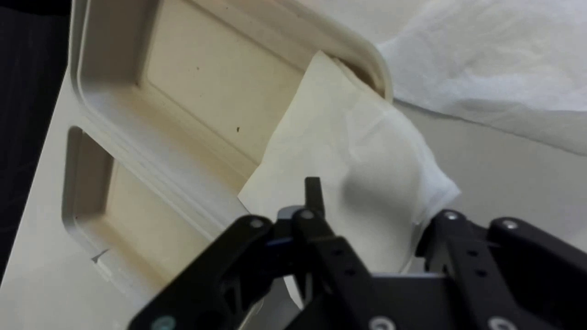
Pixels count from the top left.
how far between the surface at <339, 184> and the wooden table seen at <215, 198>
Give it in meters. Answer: I can't see the wooden table here.
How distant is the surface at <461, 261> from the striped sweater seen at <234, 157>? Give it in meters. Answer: I can't spot any striped sweater.
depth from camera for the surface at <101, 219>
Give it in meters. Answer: The surface at <101, 219> sits about 0.366 m away.
